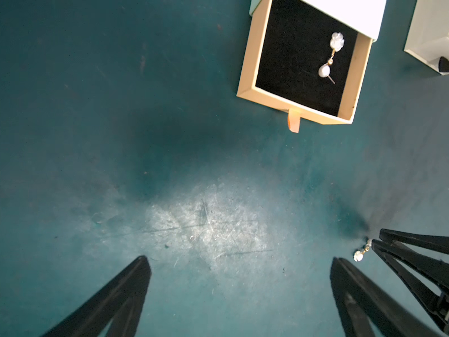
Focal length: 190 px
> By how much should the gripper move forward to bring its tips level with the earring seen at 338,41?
4.0 in.
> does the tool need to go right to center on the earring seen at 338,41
Yes.
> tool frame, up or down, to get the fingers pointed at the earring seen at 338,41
Up.
